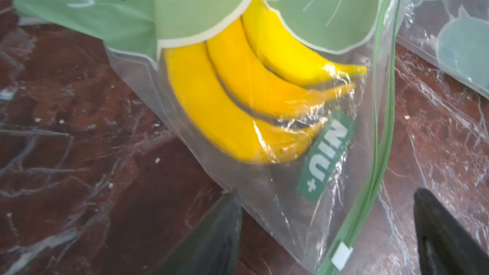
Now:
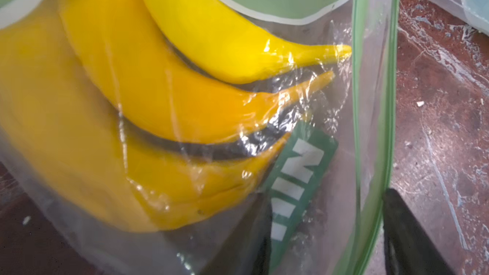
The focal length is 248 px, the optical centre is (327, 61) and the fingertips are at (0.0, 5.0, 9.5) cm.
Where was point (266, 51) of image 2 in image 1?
[318, 65]
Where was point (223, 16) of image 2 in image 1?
[295, 45]
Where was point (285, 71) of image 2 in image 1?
[329, 79]
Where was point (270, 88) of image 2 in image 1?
[319, 88]
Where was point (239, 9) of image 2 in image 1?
[303, 42]
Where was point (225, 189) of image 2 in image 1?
[297, 143]
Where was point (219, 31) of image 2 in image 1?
[293, 53]
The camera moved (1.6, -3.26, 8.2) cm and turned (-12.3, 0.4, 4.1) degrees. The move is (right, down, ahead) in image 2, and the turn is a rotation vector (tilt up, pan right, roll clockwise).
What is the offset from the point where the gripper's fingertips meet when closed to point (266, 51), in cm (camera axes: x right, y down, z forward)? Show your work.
Match in image 1: (318, 65)
Lens distortion: small
Corrected for the turn = (318, 65) rotated by (12.3, -0.4, -4.1) degrees = (314, 12)
Shift in x = 314 - 266 = 48 px
Pixels from centre = 314 - 327 = -13 px
Depth = (focal length * move right - pixels from centre * move ahead) / shift = (248 * 1.6 - (-13) * 8.2) / 48 = (396.8 - (-106.6)) / 48 = 503.4 / 48 = 10.5 cm
Right of the camera = (x - centre x) * depth / focal length = (266 - 327) * 10.5 / 248 = -2.6 cm
Down from the camera = (y - centre y) * depth / focal length = (51 - 61) * 10.5 / 248 = -0.4 cm
From the fingertips = (right, down, depth) - fingertips = (-2.6, -0.4, 10.5) - (0.0, 5.0, 9.5) = (-2.6, -5.4, 1.0) cm
If I closed now, would that point be between the fingertips? no
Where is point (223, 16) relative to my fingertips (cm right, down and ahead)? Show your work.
Match in image 1: (295, 45)
Lens distortion: small
Corrected for the turn = (295, 45) rotated by (12.3, -0.4, -4.1) degrees = (289, -8)
Shift in x = 289 - 223 = 66 px
Pixels from centre = 289 - 327 = -38 px
Depth = (focal length * move right - pixels from centre * move ahead) / shift = (248 * 1.6 - (-38) * 8.2) / 66 = (396.8 - (-311.6)) / 66 = 708.4 / 66 = 10.7 cm
Right of the camera = (x - centre x) * depth / focal length = (223 - 327) * 10.7 / 248 = -4.5 cm
Down from the camera = (y - centre y) * depth / focal length = (16 - 61) * 10.7 / 248 = -1.9 cm
From the fingertips = (right, down, depth) - fingertips = (-4.5, -1.9, 10.7) - (0.0, 5.0, 9.5) = (-4.5, -6.9, 1.2) cm
If I closed now, would that point be between the fingertips? no
